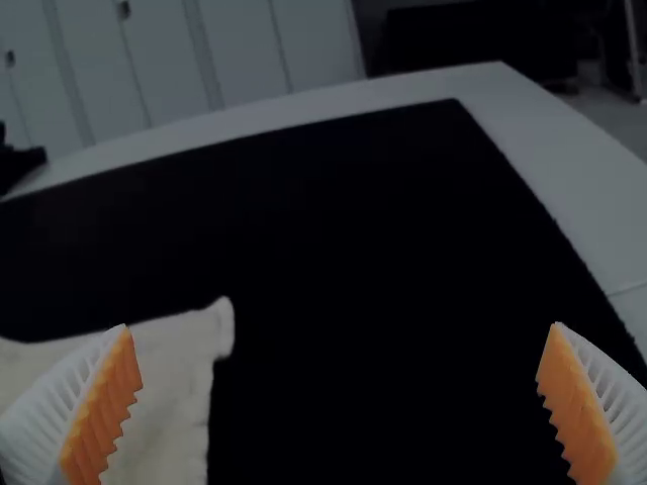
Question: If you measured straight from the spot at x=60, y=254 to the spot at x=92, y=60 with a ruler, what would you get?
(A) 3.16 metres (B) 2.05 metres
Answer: (A)

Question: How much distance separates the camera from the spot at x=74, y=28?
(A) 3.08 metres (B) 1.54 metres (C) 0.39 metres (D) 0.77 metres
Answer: (A)

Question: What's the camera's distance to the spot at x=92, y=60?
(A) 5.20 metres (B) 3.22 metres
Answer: (B)

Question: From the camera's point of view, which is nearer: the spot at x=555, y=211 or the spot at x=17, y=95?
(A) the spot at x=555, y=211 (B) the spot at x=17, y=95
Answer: (A)

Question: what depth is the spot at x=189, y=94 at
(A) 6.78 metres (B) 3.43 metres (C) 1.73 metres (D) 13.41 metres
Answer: (B)

